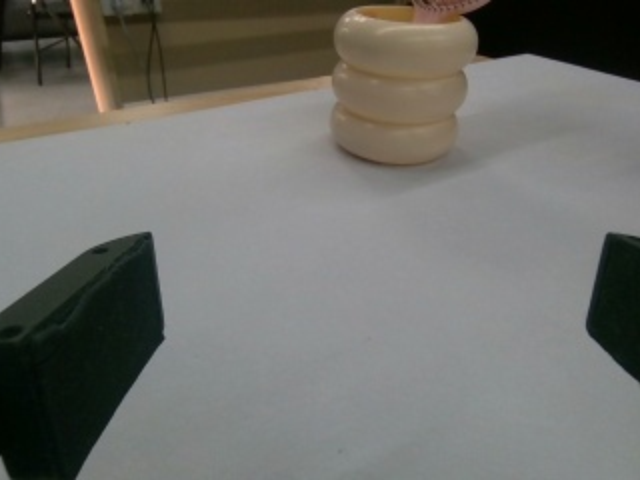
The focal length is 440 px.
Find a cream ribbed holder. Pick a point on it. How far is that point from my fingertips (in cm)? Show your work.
Where the fingertips would meet: pixel (367, 248), depth ≈ 11.2 cm
Cream ribbed holder: pixel (401, 79), depth ≈ 29.6 cm
Forward = object depth − fingertip depth = 29.6 − 11.2 = 18.4 cm
Right of the fingertips ≈ 4.0 cm
Down from the fingertips ≈ -11.2 cm
Total distance = √(forward² + right² + down²) = √(18.4² + 4.0² + (-11.2)²) = 21.9 cm
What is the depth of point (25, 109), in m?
2.293
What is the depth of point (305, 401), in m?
0.168
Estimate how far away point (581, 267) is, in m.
0.242
